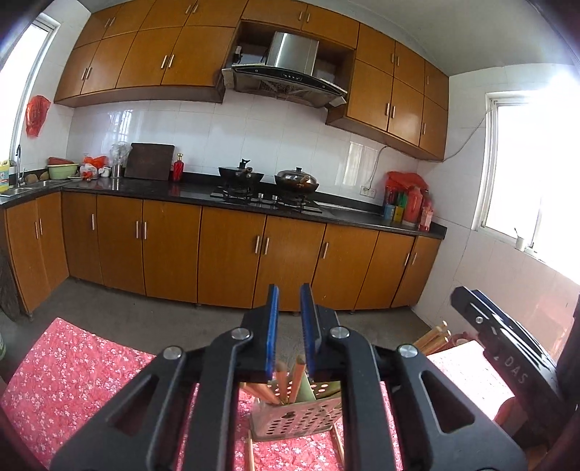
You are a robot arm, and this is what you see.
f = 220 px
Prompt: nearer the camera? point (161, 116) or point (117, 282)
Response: point (117, 282)

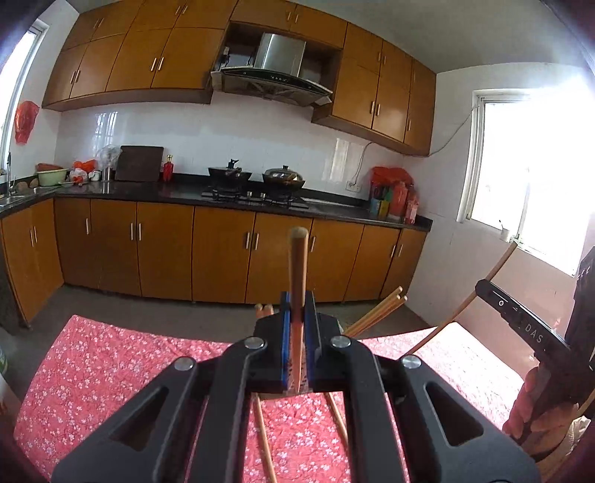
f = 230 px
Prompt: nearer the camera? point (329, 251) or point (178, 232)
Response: point (178, 232)

